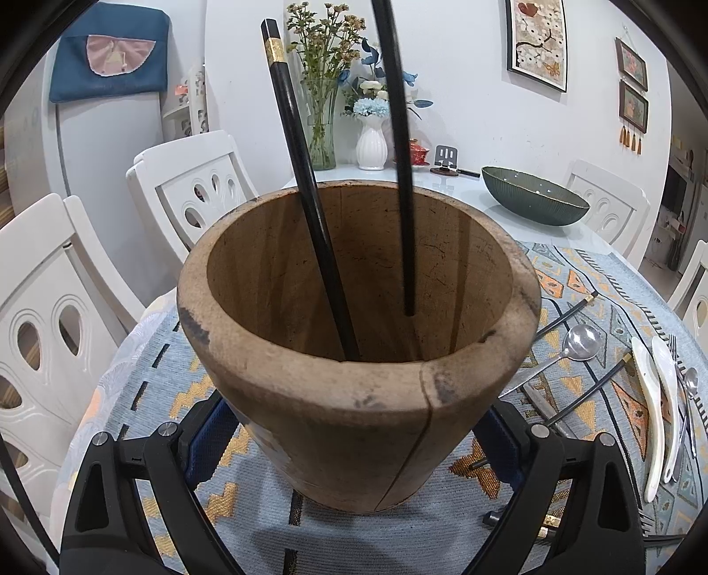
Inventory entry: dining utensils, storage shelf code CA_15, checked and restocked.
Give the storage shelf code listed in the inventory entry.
The storage shelf code is CA_15.
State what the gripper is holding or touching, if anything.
Apparently the wooden container.
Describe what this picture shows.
A wrist or hand-held gripper camera looks over a dining table with a patterned cloth, where a round wooden container with black chopsticks stands among scattered utensils, with white chairs, flowers and a green bowl behind it.
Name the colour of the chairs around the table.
The chairs are white.
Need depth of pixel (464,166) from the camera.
842 mm
